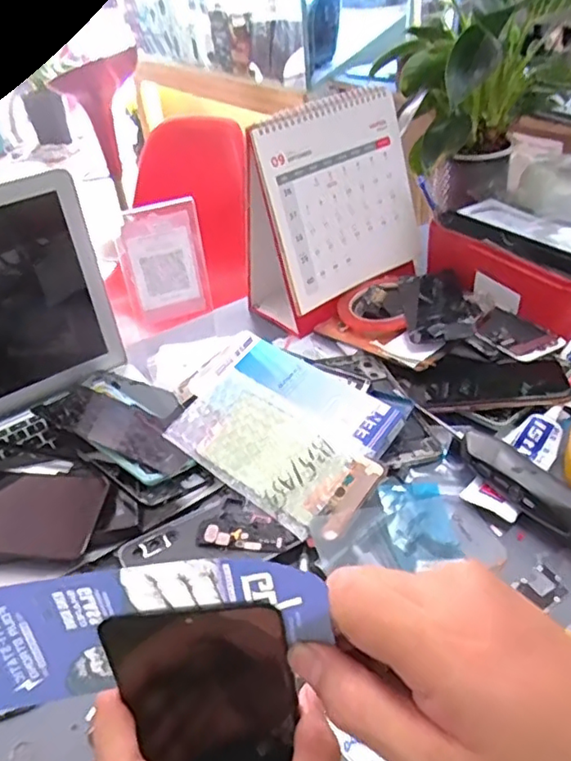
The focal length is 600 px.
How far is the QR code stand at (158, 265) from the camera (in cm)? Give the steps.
Opposite edges: (150, 204), (173, 326)
Actual size ≈ 12.3 cm
Size in the image = √((173 − 150)² + (326 − 204)²) = 124 px
Depth = focal length × actual size ÷ size in the image = 600 × 12.3 ÷ 124 = 59.5 cm
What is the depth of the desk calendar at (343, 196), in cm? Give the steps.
Opposite edges: (310, 100), (310, 332)
Actual size ≈ 27.2 cm
Size in the image = 332 − 100 = 232 px
Depth = focal length × actual size ÷ size in the image = 600 × 27.2 ÷ 232 = 70.3 cm
